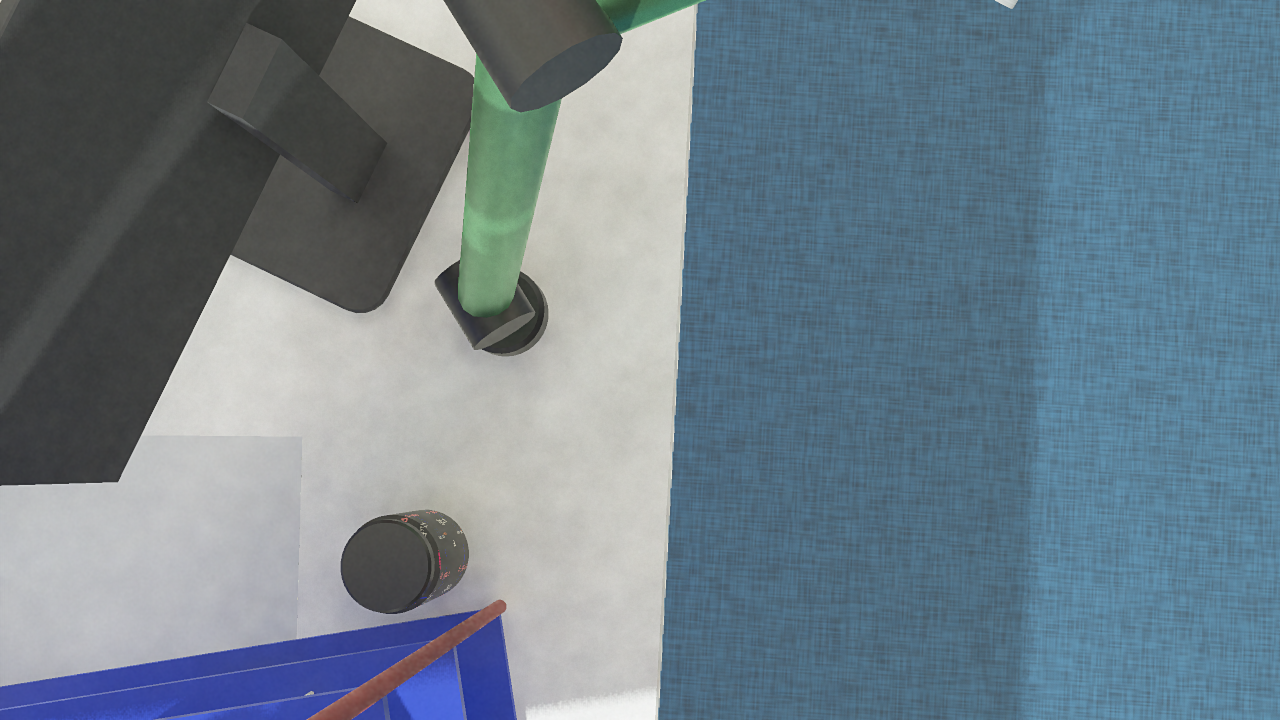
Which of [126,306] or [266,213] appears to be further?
[266,213]

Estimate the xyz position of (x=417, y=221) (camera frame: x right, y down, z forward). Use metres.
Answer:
(-0.181, -0.113, 1.094)

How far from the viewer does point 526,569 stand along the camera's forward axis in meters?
1.077

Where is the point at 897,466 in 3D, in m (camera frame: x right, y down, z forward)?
(0.341, 0.141, 1.779)

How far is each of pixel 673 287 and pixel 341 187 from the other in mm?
273

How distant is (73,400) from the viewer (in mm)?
843

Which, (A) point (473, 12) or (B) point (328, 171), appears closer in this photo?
(A) point (473, 12)

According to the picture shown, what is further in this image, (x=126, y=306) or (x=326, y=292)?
(x=326, y=292)

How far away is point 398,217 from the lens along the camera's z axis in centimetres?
109.5

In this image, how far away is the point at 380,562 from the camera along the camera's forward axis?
94.6 cm

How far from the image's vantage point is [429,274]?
3.608 feet

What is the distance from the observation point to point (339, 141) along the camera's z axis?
99.8 centimetres

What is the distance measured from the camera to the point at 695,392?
180.1cm

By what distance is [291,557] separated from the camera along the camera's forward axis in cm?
108.8

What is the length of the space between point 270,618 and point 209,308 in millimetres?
258

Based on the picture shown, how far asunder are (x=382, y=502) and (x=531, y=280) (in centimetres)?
21.7

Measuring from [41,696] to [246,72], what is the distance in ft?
1.854
